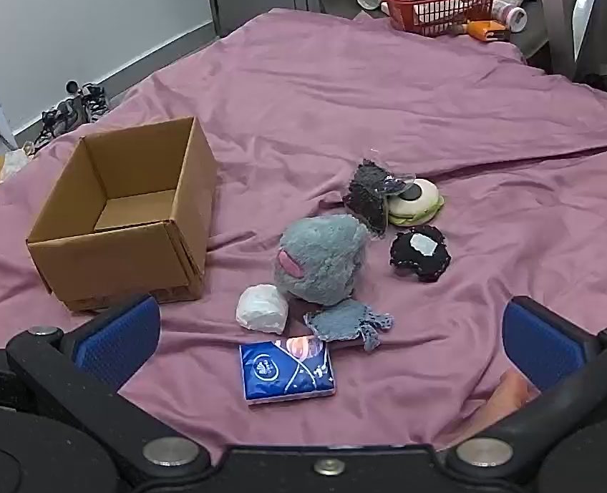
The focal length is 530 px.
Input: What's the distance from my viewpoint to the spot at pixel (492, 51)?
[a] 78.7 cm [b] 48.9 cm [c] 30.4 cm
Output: a
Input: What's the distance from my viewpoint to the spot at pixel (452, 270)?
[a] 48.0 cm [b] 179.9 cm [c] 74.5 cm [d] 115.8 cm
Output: a
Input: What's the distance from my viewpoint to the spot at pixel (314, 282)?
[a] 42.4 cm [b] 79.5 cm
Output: a
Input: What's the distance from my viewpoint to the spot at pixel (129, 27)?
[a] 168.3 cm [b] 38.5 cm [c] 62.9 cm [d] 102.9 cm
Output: a
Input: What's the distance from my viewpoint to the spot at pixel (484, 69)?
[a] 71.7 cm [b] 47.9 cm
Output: a
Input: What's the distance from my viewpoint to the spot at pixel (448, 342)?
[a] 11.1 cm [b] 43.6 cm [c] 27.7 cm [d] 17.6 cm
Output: b
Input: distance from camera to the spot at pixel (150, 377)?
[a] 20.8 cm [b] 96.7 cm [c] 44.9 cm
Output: c
